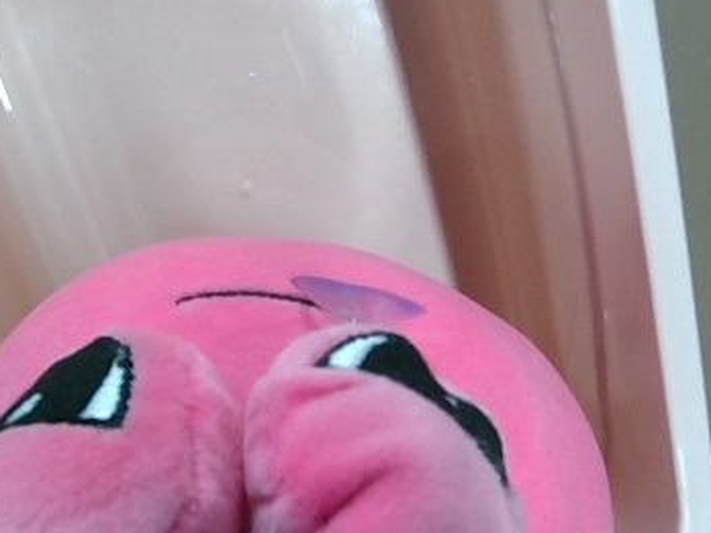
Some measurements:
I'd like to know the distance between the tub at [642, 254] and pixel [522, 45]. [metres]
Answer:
0.09 metres
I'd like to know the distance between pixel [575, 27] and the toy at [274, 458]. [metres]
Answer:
0.17 metres
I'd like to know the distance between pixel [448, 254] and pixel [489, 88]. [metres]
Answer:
0.07 metres
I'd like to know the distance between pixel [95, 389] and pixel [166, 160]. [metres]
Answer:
0.23 metres
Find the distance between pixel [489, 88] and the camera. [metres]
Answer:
0.32 metres
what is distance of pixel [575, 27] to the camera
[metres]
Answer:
0.23 metres
